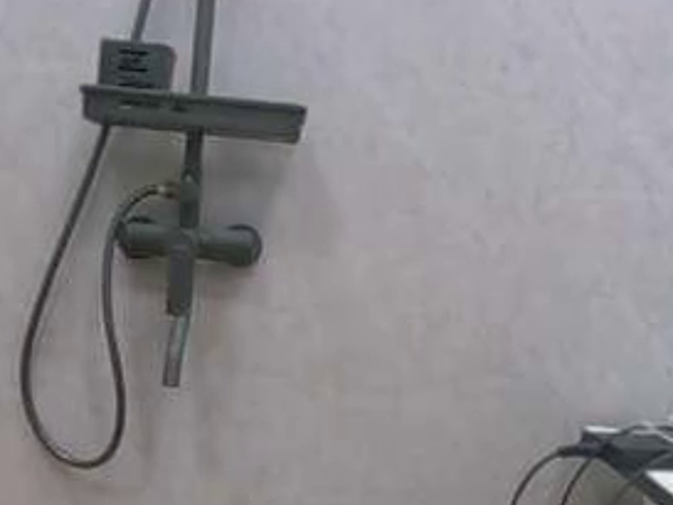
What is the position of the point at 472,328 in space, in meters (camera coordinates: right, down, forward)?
(0.188, 0.109, 1.371)

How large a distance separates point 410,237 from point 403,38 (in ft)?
0.869

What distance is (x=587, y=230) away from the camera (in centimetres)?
137.4

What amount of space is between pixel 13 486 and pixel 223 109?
61.6 centimetres

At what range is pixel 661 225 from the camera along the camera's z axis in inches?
54.32

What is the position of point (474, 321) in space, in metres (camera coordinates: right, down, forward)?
(0.191, 0.098, 1.370)

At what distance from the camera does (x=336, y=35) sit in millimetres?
1341

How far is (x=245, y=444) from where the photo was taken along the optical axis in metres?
1.359

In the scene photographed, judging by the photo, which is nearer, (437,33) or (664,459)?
(664,459)

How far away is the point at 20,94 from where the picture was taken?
131.9 centimetres

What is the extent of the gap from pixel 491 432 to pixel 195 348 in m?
0.436

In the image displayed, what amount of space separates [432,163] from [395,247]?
0.404 ft

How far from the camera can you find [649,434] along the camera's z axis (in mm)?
1180

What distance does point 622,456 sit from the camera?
1130 millimetres

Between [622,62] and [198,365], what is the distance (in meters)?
0.706

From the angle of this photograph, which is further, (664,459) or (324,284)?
(324,284)

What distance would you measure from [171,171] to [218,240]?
0.385 ft

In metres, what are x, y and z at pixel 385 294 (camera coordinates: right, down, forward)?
(0.067, 0.060, 1.362)

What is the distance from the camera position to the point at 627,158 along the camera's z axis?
4.503ft

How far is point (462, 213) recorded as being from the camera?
4.469ft
